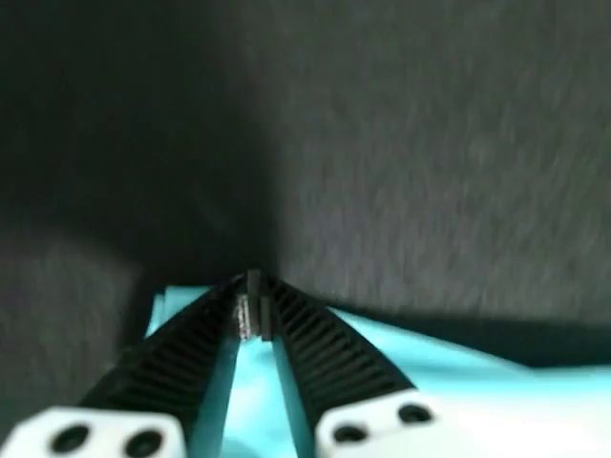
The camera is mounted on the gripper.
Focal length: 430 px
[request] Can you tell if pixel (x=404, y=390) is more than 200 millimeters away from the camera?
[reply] nope
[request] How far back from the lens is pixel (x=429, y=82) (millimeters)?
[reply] It's 127 millimeters away.
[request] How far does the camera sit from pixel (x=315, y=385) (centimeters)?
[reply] 8.5 centimeters from the camera.
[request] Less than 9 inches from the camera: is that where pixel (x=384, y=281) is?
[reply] yep
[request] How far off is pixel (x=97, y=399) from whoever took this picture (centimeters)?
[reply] Depth: 7.8 centimeters.
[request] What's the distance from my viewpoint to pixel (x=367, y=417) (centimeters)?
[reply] Depth: 7.5 centimeters.
